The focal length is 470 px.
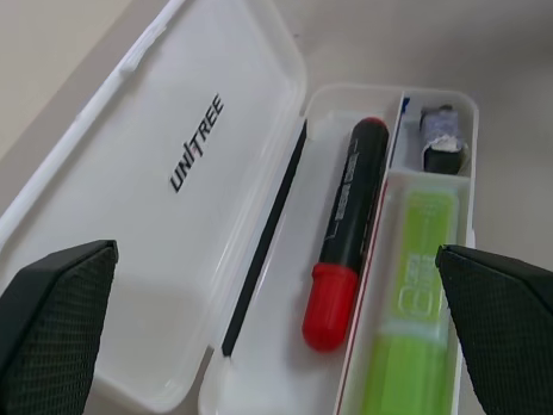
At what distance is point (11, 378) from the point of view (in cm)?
5.6

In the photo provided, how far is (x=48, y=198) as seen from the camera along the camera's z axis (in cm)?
13.3

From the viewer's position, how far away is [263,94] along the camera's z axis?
24.9cm

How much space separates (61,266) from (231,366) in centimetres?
12.1

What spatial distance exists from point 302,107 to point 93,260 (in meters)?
0.212

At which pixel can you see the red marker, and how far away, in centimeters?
(343, 231), 21.0 centimeters

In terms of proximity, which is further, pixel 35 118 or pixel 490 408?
pixel 35 118

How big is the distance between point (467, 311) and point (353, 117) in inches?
7.54

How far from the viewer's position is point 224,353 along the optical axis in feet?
0.608

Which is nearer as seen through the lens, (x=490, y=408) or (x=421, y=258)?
(x=490, y=408)

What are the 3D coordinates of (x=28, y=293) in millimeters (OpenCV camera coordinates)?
(-37, 13, 68)

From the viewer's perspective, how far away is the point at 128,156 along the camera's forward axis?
16.2cm

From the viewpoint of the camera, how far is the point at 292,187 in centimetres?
24.4

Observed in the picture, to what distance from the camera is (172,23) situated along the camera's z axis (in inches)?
7.47

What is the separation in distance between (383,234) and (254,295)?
6.4 centimetres

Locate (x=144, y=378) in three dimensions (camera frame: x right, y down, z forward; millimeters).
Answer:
(-44, 58, 154)

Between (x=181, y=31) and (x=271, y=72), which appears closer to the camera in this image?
(x=181, y=31)

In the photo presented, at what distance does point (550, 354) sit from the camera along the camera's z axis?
2.67 inches
